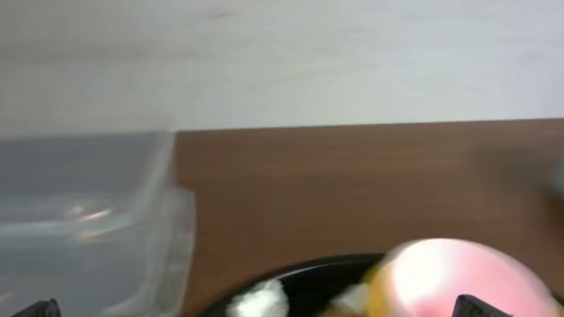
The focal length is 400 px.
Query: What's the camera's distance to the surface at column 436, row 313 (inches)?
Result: 7.9
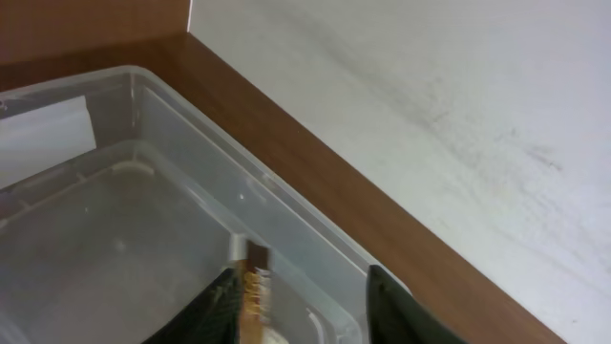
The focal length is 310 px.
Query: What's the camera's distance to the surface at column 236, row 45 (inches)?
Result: 19.1
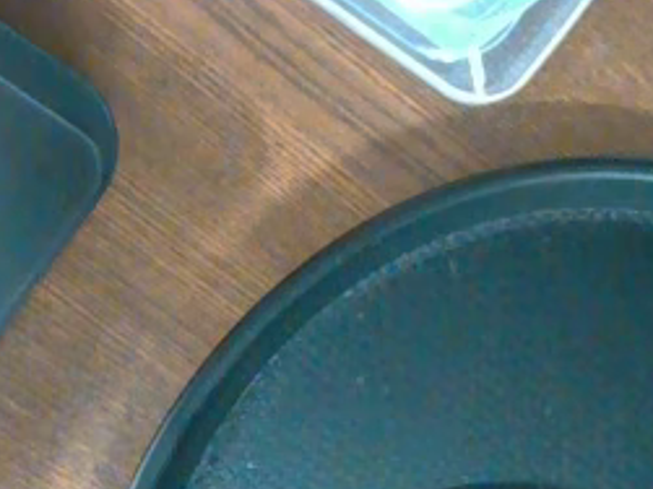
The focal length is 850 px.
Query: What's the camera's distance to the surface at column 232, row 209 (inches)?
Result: 11.9
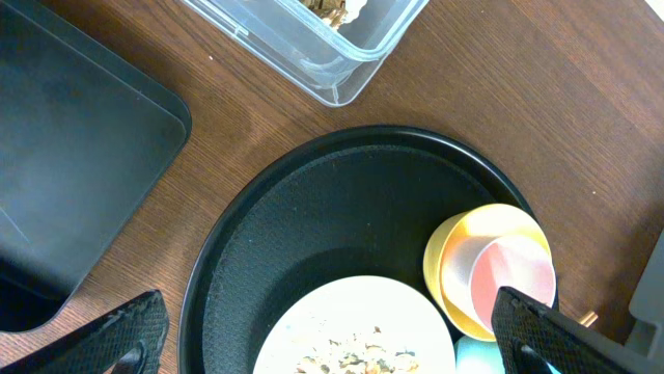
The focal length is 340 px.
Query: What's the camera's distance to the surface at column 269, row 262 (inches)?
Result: 11.5
